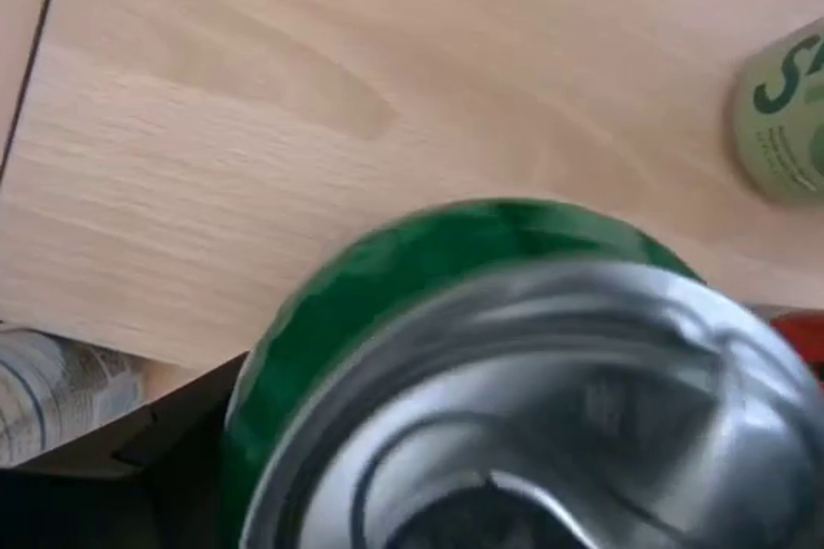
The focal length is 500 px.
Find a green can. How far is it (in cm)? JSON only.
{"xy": [812, 110], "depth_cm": 15.2}
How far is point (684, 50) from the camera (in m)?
0.180
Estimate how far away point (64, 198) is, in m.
0.163
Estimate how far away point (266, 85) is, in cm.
16.8
